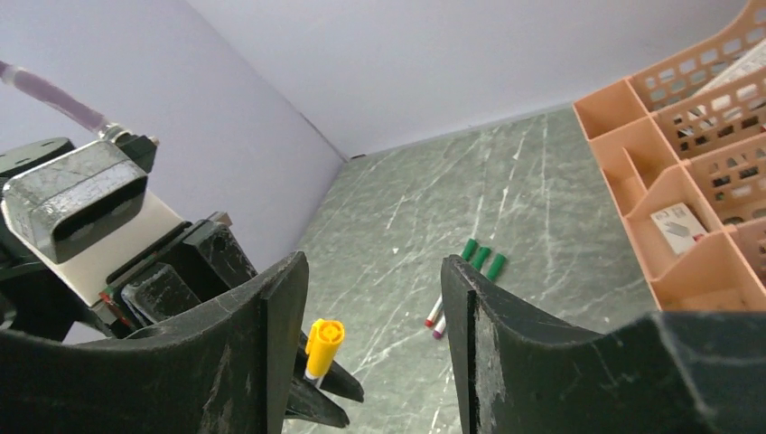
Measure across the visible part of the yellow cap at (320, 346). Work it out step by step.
Physical span ≈ 1.4 cm
Edge pixels: (307, 342), (336, 352)
Span in pixels = √((336 - 307)² + (352 - 342)²) = 31 px
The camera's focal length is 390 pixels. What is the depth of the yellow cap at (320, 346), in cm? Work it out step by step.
Depth = focal length · physical span / span in pixels = 390 · 1.4 / 31 = 17.6 cm
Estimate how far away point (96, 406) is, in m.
0.048
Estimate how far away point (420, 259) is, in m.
0.622
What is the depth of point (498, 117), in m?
0.740
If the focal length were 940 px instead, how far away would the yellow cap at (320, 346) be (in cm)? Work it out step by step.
Depth = focal length · physical span / span in pixels = 940 · 1.4 / 31 = 42.5 cm
